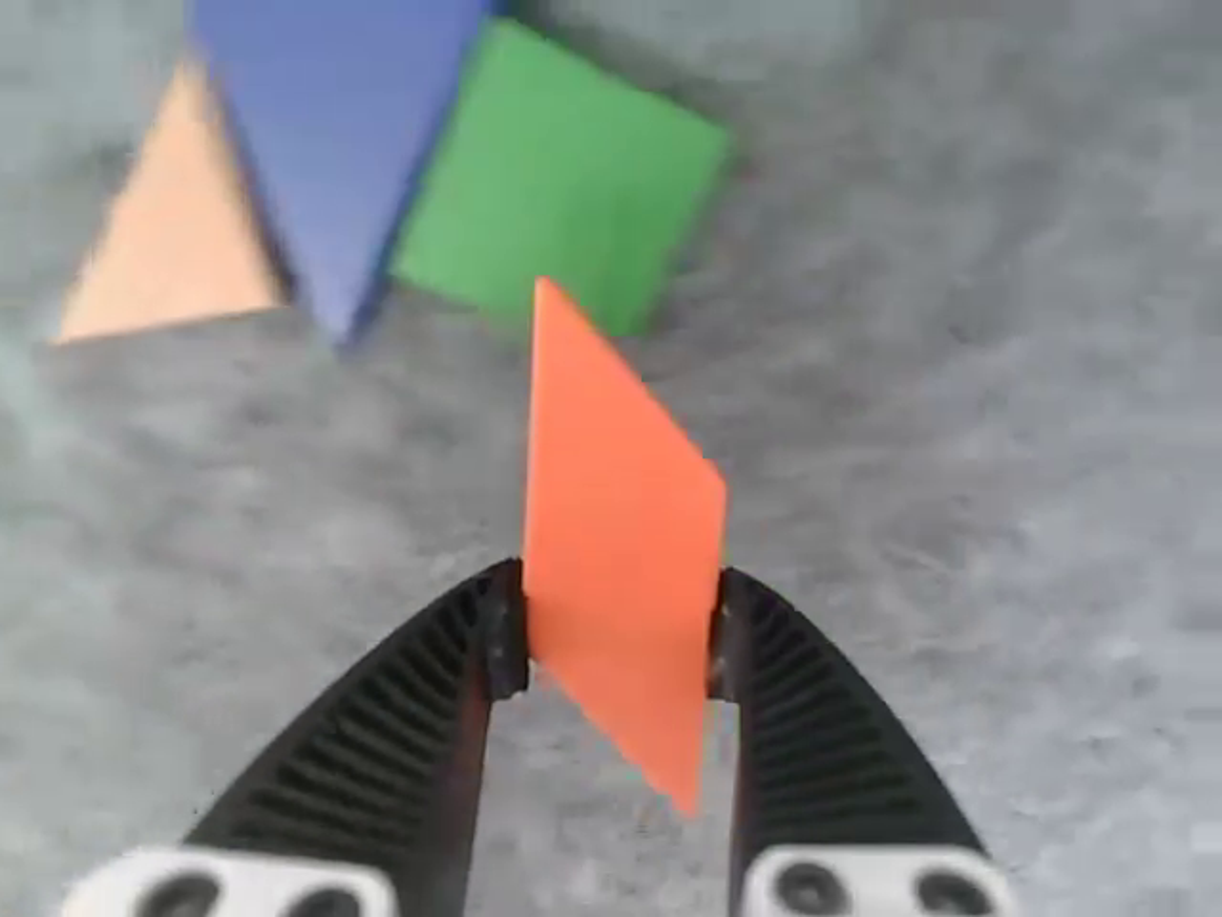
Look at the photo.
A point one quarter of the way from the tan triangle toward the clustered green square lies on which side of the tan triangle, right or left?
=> right
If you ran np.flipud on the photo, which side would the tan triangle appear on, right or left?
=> left
